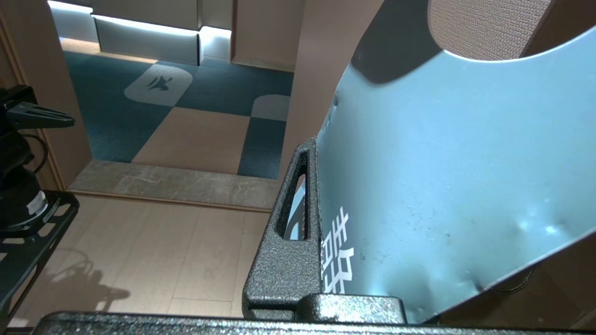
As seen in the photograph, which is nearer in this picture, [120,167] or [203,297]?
[203,297]

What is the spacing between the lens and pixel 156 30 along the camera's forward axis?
262.8cm

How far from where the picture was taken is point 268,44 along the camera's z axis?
9.562ft

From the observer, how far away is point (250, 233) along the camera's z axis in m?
1.250

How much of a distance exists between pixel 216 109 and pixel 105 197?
39.58 inches

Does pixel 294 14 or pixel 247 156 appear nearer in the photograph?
pixel 247 156

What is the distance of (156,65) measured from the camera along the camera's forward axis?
264.8 centimetres

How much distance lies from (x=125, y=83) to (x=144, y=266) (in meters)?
1.745

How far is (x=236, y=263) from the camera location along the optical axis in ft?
3.690

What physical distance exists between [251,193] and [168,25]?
2009 mm

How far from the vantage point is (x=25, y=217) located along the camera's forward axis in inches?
19.79

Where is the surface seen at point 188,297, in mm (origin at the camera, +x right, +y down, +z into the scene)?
(-372, 432, 1001)

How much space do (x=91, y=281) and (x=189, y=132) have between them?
3.387 ft

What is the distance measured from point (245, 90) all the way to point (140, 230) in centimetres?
156.3

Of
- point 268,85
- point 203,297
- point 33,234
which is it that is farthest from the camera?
point 268,85

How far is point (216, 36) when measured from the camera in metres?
2.858

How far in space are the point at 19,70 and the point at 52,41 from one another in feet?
0.688

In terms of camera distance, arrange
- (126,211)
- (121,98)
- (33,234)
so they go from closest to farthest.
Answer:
(33,234)
(126,211)
(121,98)

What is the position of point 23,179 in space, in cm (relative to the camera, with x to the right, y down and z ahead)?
(-46.1, 2.0, 49.7)

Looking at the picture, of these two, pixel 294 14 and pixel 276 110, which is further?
pixel 294 14

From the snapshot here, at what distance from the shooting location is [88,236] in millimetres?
1144

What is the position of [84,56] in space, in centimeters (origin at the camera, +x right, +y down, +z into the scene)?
(-188.4, -97.0, 261.0)

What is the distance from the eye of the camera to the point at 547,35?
12.1 cm
